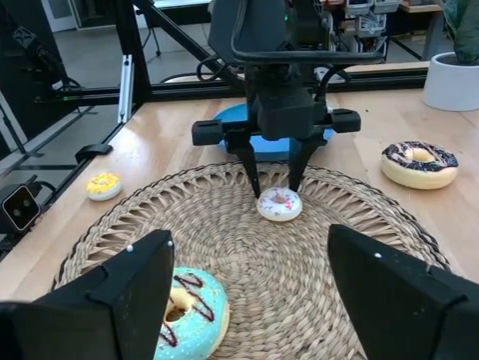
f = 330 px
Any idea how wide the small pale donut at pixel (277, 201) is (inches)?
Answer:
1.9
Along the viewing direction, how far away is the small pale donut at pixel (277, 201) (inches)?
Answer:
13.9
